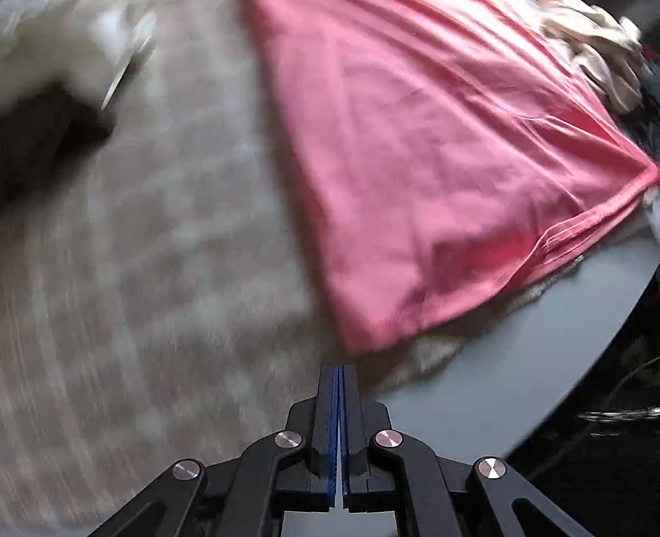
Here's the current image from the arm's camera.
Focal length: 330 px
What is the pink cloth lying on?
The pink cloth is lying on a checked blanket.
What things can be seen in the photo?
Fabrics, a pale surface with a curved edge, and a black gripper
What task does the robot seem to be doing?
Probably handling or folding cloth
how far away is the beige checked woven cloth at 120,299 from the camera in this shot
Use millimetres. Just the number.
135
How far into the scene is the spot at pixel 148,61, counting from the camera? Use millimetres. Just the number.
173
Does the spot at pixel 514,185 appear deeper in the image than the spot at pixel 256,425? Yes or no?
yes
